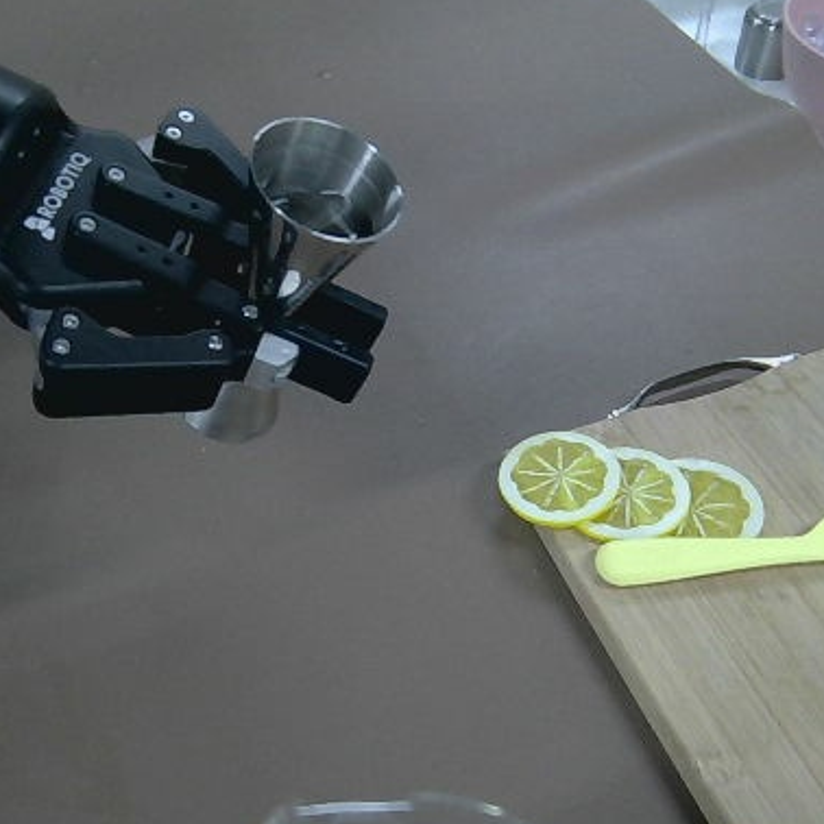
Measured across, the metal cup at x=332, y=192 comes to 4.4 centimetres.
